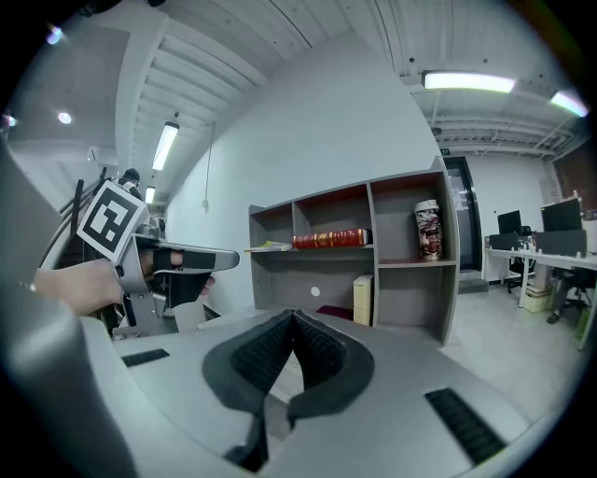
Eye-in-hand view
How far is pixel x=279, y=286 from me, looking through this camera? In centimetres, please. Depth: 80.5 centimetres.
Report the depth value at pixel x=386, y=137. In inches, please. About 18.7 inches from the camera.
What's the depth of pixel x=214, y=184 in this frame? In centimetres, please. Close to 132.4 centimetres.
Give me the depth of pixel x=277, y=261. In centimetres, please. Pixel x=277, y=261 sits about 80.5 centimetres away.
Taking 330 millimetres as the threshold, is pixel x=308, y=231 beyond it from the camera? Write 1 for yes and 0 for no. 1
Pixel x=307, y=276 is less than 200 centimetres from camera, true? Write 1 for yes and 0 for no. 1
